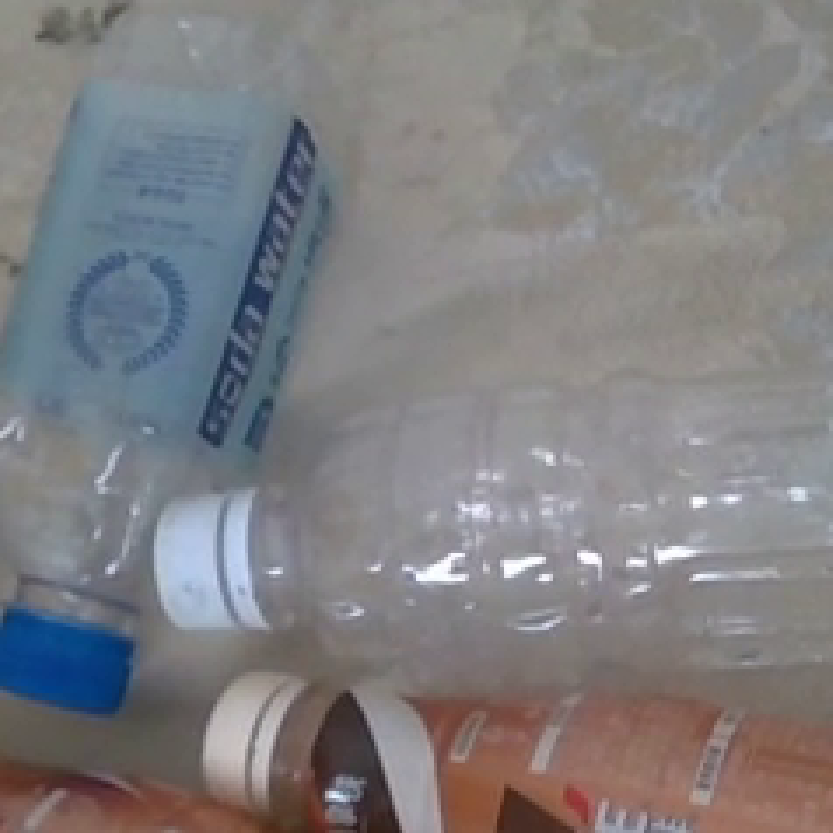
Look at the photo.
How much length does the blue-capped bottle at (190, 187) have, in centimetres?
Roughly 15.9 cm at its longest.
Edge to edge, how wide is the blue-capped bottle at (190, 187), in centimetres?
Around 6.4 cm, I'd say.
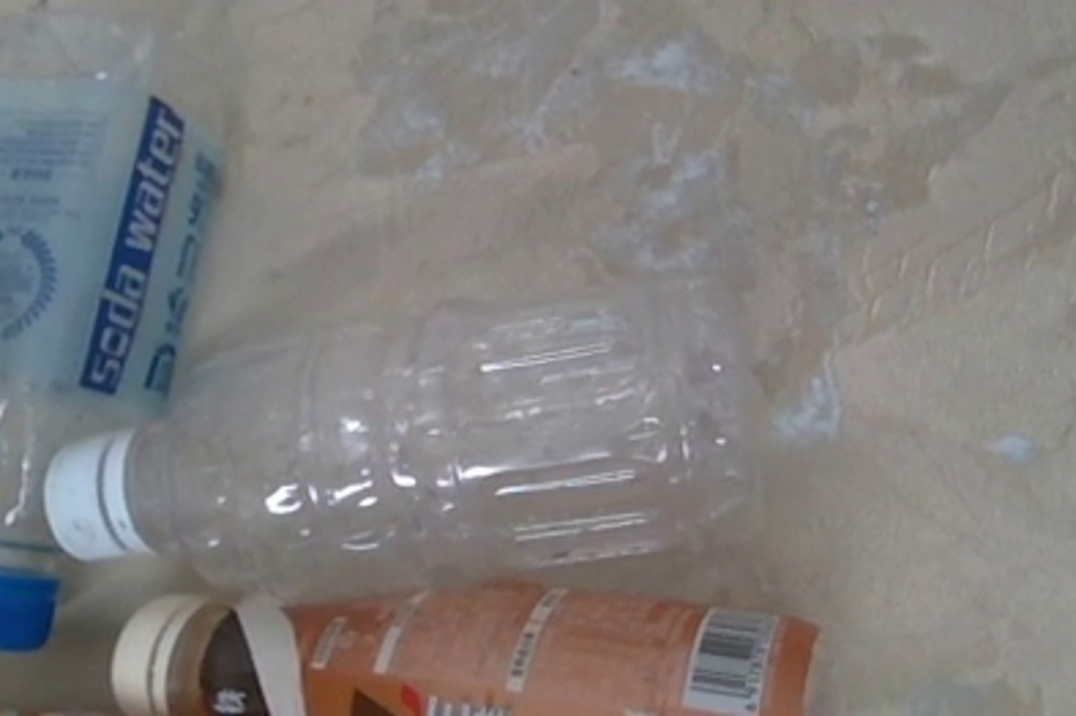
Edge to edge, how wide is the white-capped bottle at (460, 438), in centimetres?
Around 5.5 cm, I'd say.
